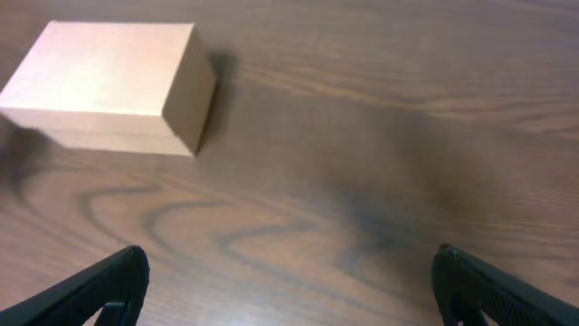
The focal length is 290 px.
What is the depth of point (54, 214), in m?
0.365
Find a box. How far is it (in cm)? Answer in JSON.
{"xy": [111, 84], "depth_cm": 31.0}
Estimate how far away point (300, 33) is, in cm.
47.1
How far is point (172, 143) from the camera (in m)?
0.351
